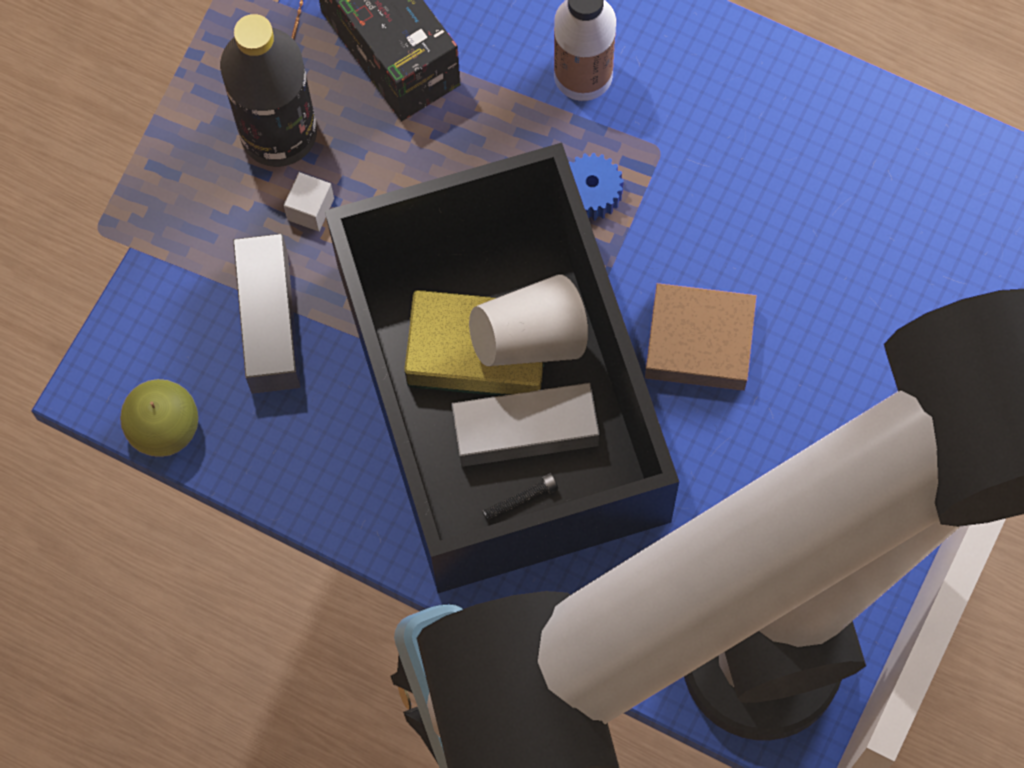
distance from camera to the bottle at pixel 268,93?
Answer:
6.2 ft
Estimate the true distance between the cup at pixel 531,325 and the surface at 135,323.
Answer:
1.2 ft
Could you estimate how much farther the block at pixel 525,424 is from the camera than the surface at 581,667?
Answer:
1.9 ft
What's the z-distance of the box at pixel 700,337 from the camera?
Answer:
6.4 ft
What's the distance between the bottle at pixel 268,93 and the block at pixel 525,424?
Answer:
1.1 ft
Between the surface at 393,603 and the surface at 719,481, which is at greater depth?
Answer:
The surface at 393,603
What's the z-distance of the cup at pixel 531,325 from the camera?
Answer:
6.1 ft
